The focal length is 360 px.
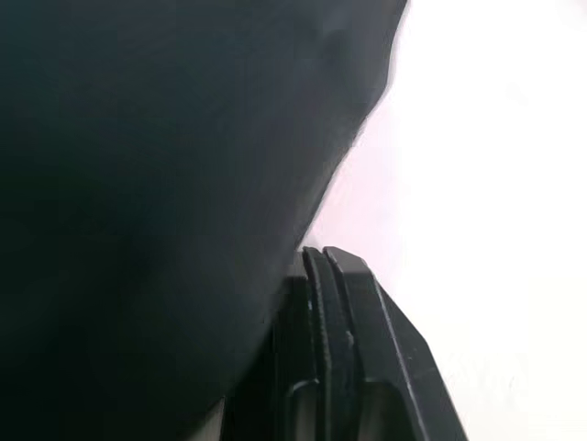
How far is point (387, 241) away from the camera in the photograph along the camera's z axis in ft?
0.372

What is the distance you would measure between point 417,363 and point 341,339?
0.043 ft

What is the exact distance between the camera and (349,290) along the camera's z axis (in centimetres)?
6.6

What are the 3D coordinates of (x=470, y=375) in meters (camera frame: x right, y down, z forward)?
(0.053, 0.046, 0.106)

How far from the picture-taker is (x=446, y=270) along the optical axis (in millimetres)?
120

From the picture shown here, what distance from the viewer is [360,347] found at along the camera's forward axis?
0.058 m

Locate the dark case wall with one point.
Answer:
(165,184)

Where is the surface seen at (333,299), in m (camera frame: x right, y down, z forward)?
(0.007, 0.014, 0.066)

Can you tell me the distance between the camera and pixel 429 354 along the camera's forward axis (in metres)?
0.061

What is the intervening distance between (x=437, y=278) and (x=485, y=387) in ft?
0.112

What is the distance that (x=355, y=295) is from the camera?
2.58 inches

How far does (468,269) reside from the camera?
124mm

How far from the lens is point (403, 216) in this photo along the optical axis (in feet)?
0.393

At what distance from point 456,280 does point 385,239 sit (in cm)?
3.0
